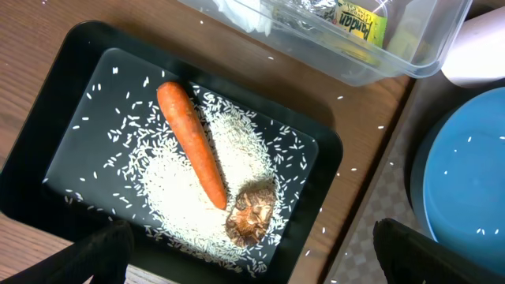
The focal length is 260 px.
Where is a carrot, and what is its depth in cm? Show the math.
Pixel: (176, 106)
Endpoints: (164, 83), (226, 199)
Span in pixels = √((226 - 164)² + (199 - 83)²) = 132 px
True span ≈ 12.7 cm
Depth = focal length × true span / span in pixels = 260 × 12.7 / 132 = 25.0 cm
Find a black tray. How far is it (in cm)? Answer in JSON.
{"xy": [97, 46], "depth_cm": 25.2}
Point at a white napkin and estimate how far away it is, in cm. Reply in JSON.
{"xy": [239, 16], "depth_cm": 24.2}
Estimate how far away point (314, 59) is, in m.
0.261
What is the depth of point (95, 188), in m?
0.259
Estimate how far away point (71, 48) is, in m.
0.231
